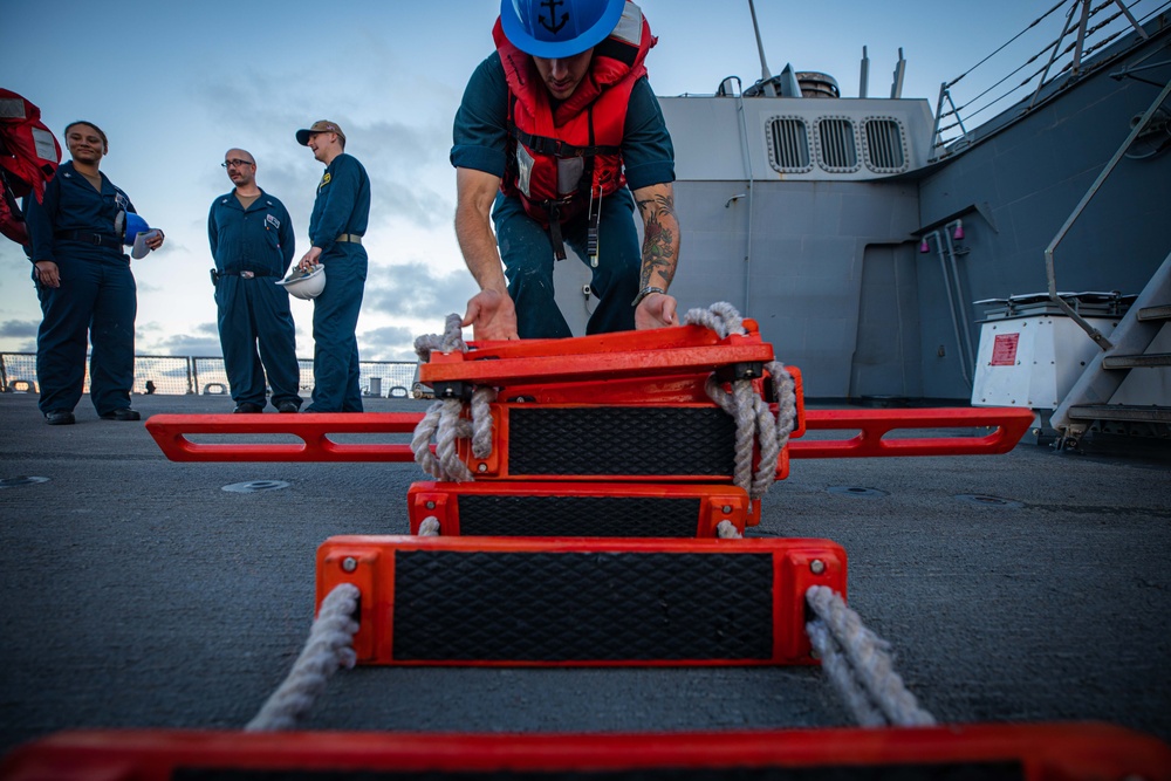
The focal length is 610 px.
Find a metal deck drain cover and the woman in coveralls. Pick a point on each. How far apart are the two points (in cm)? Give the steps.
Metal deck drain cover: at (257, 486), depth: about 189.6 cm
Woman in coveralls: at (84, 283), depth: about 329.0 cm
Gap in the image plane: about 190.1 cm
Depth gap = 329.0 - 189.6 = 139.4 cm
Straight-line distance = sqrt(gap in the image plane^2 + depth gap^2) = sqrt(190.1^2 + 139.4^2) = 235.7 cm
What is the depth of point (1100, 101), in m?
4.156
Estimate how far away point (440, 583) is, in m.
0.888
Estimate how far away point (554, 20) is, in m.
1.534
